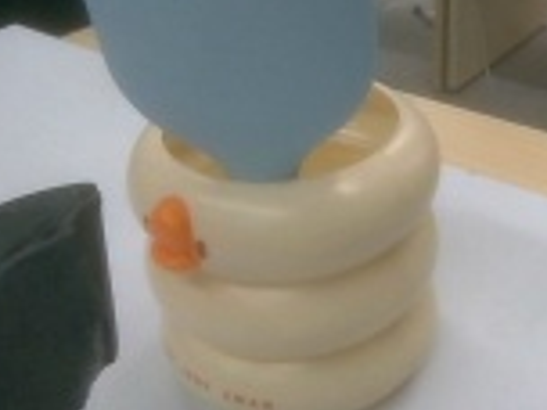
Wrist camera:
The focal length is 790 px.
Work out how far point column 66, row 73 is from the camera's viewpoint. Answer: 55 cm
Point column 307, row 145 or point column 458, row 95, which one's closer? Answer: point column 307, row 145
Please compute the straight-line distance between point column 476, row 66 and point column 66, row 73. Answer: 159 cm
